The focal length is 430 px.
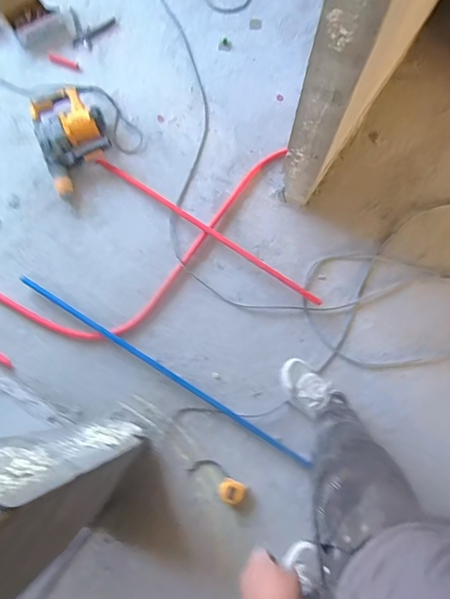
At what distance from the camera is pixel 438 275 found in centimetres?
143.8

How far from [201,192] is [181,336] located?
0.514 metres

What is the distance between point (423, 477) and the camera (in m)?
1.189

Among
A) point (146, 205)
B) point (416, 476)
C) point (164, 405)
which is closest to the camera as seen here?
point (416, 476)

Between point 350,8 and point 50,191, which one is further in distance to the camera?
point 50,191

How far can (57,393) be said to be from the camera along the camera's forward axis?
1.350 meters

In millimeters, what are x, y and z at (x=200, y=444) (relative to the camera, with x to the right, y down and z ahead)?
(-74, 444, 1321)

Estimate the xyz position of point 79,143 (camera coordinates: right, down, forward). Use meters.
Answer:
(-0.498, -0.534, 1.480)

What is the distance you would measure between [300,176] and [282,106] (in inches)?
16.77

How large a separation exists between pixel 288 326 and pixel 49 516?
89.3 centimetres

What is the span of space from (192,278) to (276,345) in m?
0.347

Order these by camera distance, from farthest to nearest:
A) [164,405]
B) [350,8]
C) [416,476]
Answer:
[164,405] > [416,476] > [350,8]

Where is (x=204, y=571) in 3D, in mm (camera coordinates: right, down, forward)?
(-61, 805, 1277)

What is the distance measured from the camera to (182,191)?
59.84 inches

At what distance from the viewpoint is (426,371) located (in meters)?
1.350

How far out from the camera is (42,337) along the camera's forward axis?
138.4 cm

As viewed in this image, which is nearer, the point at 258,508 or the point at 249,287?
the point at 258,508

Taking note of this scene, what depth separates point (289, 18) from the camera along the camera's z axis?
5.457ft

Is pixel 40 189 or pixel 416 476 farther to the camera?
pixel 40 189

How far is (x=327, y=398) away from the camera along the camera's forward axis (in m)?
1.219

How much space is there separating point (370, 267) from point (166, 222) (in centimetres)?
70.4

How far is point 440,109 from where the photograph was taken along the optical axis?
1559 mm

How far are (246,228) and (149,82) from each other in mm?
685
